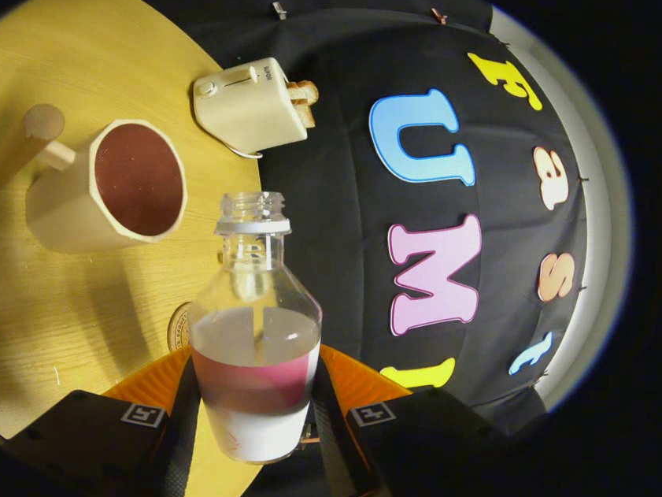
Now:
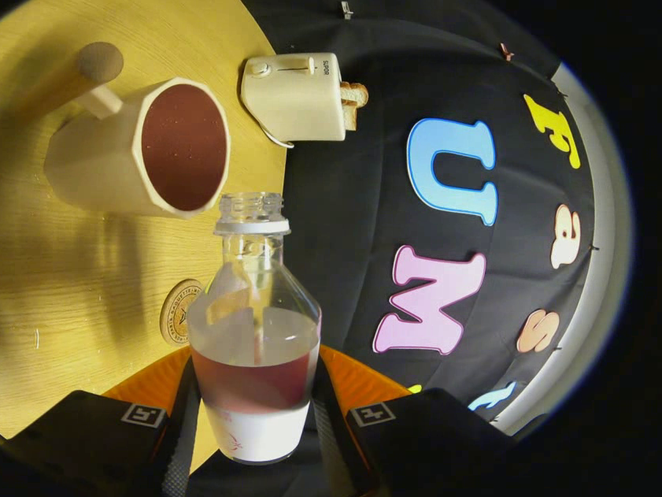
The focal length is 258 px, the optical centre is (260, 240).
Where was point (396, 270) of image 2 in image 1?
[392, 251]
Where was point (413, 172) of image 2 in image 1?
[383, 153]
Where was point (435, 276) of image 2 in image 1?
[433, 247]
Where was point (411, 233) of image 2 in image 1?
[397, 212]
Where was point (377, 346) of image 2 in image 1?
[396, 329]
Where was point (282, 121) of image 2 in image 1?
[243, 134]
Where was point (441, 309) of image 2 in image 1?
[449, 278]
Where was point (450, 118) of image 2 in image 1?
[404, 93]
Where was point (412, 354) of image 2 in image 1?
[432, 329]
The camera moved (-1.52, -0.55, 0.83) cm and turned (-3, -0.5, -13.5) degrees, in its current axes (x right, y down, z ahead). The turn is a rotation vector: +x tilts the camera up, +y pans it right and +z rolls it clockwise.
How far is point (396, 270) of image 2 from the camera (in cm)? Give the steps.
Match in image 1: (392, 251)
Lens distortion: too large to triangulate
Depth by eye ≈ 58.8 cm
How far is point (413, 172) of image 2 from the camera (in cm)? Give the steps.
Match in image 1: (383, 153)
Lens distortion: too large to triangulate
Depth by eye ≈ 55.6 cm
